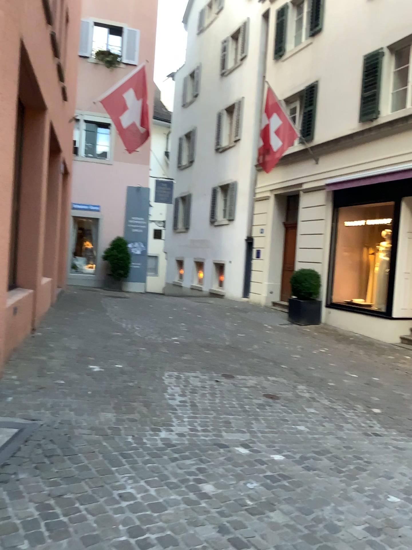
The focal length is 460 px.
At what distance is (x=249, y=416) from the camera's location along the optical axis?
4238 millimetres

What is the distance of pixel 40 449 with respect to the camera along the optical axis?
114 inches

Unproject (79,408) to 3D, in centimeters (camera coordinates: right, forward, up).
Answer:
(-103, 376, -114)

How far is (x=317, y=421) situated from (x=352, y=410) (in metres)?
0.77

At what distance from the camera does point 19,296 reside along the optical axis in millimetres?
4344

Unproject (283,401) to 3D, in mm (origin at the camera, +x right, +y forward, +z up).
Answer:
(835, 4895, -1419)

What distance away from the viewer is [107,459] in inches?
112

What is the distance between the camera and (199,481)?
109 inches

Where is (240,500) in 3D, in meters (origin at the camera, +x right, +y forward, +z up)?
(0.20, 2.61, -1.32)

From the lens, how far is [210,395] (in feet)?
15.8

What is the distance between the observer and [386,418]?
15.9 ft

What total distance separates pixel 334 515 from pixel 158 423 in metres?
1.56

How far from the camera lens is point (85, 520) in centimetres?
221

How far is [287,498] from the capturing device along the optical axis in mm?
2736
